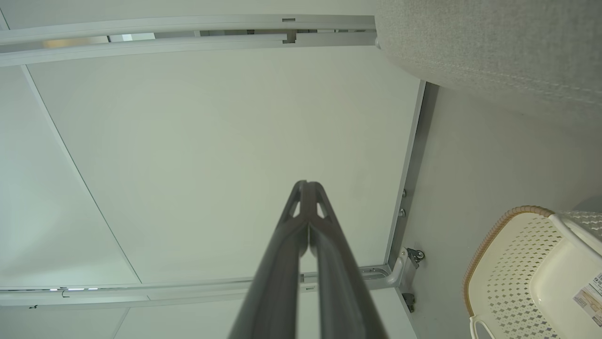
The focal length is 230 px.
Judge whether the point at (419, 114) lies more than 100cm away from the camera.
no
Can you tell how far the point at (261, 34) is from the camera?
around 63.6cm
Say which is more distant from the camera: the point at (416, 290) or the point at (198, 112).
the point at (416, 290)
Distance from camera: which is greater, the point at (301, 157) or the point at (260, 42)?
the point at (301, 157)
